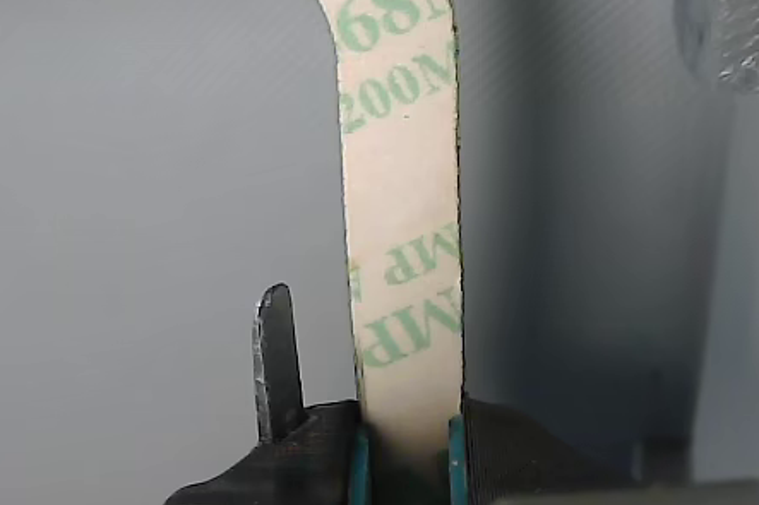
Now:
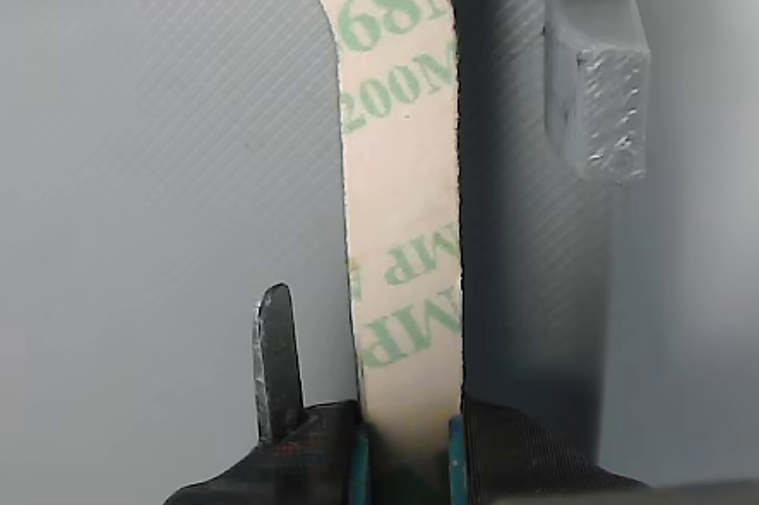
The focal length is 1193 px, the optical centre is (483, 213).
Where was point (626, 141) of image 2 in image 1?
[751, 61]
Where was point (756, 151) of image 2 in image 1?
out of view
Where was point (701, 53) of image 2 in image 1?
out of view
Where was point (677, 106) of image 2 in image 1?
out of view
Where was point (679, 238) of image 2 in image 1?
out of view
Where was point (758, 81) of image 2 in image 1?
out of view
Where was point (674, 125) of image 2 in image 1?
out of view
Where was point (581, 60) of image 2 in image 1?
out of view
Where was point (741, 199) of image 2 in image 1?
out of view
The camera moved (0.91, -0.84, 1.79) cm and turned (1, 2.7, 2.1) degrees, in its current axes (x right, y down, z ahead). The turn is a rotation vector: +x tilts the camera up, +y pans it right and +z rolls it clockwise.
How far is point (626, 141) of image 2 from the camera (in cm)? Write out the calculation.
In image 1: (751, 61)
Lens distortion: too large to triangulate
Depth by eye ≈ 10.6 cm
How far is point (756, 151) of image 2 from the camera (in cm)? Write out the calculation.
In image 1: out of view, so can't triangulate
Depth by eye ≈ 17.7 cm
